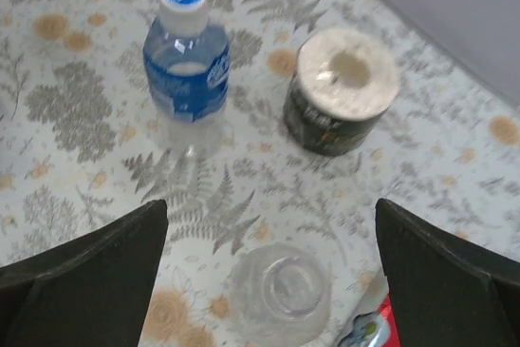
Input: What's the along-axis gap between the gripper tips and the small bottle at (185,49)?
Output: 137 millimeters
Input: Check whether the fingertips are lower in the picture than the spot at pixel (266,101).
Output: Yes
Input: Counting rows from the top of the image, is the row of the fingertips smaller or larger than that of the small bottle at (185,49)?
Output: Larger
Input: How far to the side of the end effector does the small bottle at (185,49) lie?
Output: Left: 59 millimeters
